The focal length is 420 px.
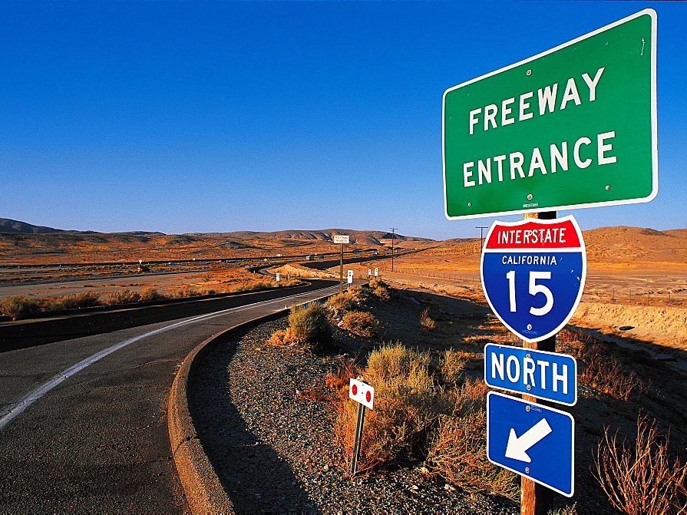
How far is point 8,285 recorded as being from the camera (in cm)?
3568

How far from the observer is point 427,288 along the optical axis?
39.4 meters

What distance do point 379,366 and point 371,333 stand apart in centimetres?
621

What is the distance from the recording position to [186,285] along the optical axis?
116 ft

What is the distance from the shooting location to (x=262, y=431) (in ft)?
16.5

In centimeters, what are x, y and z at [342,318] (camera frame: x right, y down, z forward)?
(-3, 206, 1437)

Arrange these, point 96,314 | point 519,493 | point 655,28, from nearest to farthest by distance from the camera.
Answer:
1. point 655,28
2. point 519,493
3. point 96,314

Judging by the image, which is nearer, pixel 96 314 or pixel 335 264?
pixel 96 314

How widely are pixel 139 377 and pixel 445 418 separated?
521 centimetres

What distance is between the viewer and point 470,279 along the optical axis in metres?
48.2

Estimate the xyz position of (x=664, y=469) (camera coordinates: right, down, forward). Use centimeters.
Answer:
(310, 205, 411)

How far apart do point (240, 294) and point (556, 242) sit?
2536cm

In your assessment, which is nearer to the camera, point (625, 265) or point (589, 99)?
point (589, 99)

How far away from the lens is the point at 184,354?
882cm

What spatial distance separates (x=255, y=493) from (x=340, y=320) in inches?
379

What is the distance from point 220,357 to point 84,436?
393 centimetres

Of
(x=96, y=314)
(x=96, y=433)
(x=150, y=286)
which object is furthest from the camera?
(x=150, y=286)

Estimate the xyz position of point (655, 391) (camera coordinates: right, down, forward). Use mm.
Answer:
(8027, 3464, 10973)

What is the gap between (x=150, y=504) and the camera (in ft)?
11.3

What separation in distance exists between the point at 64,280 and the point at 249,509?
152ft

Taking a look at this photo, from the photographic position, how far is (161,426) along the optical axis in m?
5.03

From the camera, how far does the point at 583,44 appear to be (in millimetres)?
1759

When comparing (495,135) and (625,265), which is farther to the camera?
(625,265)
